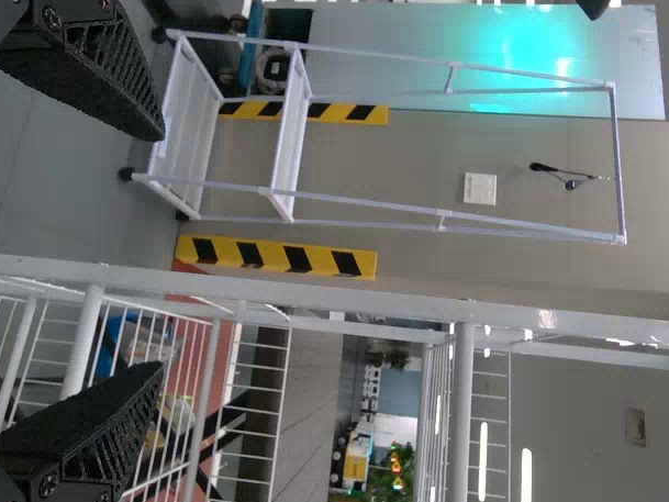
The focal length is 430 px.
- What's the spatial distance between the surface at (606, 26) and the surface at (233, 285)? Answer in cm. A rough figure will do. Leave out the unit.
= 213
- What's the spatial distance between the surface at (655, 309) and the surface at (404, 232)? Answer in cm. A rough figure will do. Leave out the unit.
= 101
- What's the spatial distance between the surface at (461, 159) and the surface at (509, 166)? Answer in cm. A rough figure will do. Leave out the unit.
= 18
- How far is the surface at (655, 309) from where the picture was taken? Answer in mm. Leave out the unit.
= 1628
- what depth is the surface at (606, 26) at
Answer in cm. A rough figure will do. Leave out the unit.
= 177
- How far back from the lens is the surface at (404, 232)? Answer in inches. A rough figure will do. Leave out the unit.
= 63
